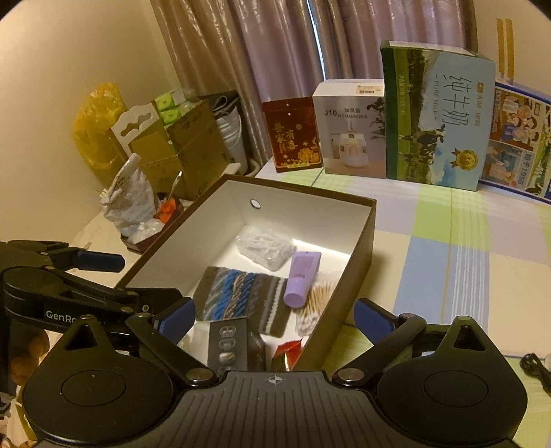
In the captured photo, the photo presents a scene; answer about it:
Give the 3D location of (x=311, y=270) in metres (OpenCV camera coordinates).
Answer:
(0.048, 0.046, 0.362)

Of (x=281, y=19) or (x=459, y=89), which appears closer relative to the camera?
(x=459, y=89)

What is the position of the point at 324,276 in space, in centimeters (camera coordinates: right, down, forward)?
(6.6, 5.4, 35.4)

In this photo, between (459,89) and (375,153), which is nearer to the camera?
(459,89)

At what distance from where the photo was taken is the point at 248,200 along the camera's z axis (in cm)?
42.2

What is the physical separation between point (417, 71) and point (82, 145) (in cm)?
147.7

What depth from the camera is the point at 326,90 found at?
0.419m

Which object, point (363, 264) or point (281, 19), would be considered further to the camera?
point (281, 19)

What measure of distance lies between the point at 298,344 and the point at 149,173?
106.6 cm

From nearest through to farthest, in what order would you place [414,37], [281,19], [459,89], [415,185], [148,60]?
[459,89], [415,185], [414,37], [281,19], [148,60]

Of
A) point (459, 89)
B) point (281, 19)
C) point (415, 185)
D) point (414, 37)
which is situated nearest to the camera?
point (459, 89)

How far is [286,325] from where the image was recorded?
1.074 feet

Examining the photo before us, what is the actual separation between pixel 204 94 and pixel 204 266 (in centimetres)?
156.8

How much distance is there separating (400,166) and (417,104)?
0.444 ft

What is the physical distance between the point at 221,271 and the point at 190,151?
0.843 meters

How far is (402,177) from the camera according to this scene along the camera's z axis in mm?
468

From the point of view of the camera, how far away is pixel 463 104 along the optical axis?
0.987 feet

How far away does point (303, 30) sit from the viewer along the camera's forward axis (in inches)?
38.58

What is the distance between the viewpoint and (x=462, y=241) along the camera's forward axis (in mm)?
343

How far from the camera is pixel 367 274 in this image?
1.163 ft

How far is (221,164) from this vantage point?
1303 millimetres

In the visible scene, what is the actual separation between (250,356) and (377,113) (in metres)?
0.425

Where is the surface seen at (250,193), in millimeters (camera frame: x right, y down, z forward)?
(-42, -71, 404)
